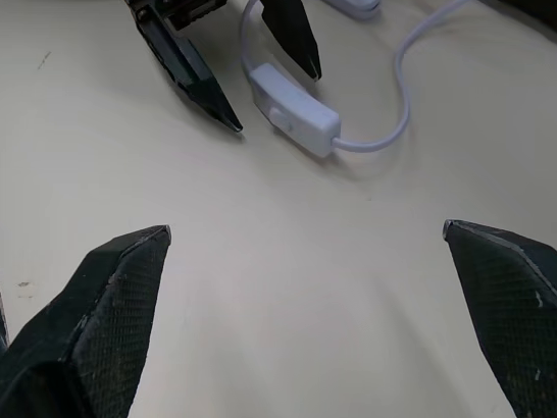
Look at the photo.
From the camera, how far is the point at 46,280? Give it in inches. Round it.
7in.

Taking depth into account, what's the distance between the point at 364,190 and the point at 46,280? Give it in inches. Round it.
6in.

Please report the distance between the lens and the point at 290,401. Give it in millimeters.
164mm.

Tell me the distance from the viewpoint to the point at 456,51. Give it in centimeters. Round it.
29cm.

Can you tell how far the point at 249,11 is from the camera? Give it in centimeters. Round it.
27cm.

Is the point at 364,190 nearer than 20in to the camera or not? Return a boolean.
True

